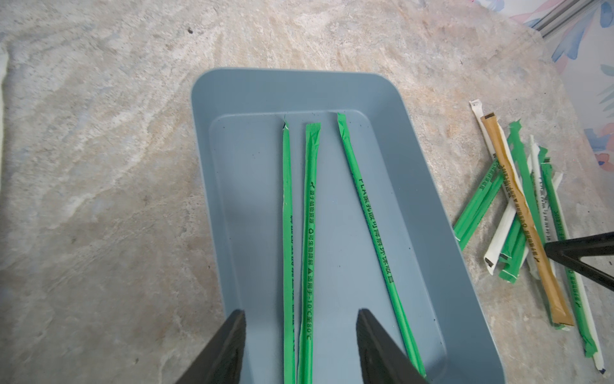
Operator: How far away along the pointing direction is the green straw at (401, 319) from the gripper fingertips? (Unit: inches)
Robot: 2.1in
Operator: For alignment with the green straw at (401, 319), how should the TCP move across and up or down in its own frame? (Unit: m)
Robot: 0.082m right, then 0.080m down
